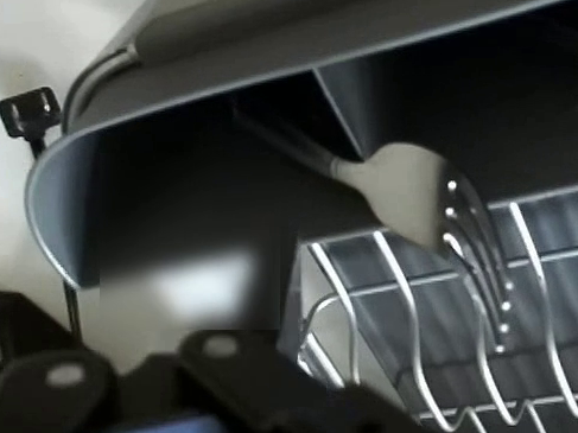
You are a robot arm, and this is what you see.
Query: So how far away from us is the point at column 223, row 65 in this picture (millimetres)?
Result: 215
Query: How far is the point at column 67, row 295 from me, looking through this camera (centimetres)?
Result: 51.7
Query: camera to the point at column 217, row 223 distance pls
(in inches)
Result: 10.2
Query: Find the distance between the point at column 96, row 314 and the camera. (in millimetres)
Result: 531
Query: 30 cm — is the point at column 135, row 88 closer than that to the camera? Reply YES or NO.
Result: YES
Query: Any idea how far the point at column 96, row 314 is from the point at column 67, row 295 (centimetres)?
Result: 2.3
